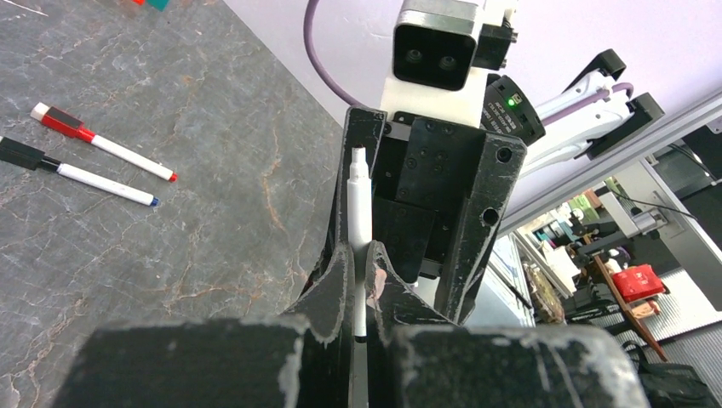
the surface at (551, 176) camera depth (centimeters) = 71.5
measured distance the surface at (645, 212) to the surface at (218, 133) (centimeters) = 89.5
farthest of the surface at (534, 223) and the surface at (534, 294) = surface at (534, 294)
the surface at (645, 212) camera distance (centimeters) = 81.9
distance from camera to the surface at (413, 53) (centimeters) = 19.0
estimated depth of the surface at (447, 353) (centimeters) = 3.2
